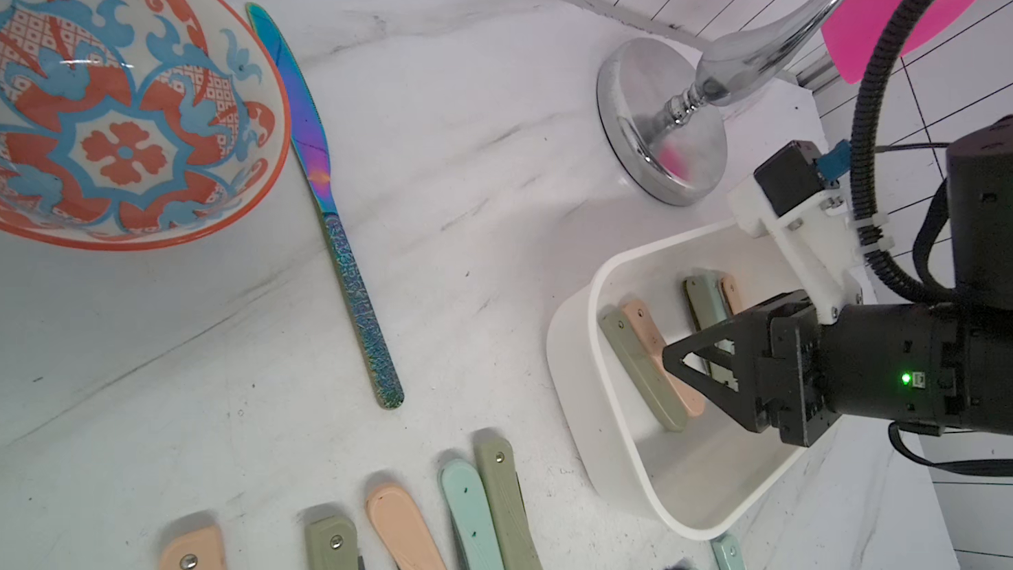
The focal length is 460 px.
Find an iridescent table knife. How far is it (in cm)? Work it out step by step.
Pixel: (307, 126)
Endpoints: (265, 10), (398, 405)
Apparent span = √((398 - 265)² + (405 - 10)²) = 417 px
Actual span ≈ 22.3 cm
Distance = focal length × actual span / apparent span = 460 × 22.3 / 417 = 24.6 cm
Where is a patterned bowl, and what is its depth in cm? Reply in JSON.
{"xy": [56, 80], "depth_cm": 19.5}
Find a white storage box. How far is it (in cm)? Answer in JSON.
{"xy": [683, 461], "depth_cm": 35.1}
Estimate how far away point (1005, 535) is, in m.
0.55
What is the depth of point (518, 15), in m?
0.38
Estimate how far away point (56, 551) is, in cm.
17.4
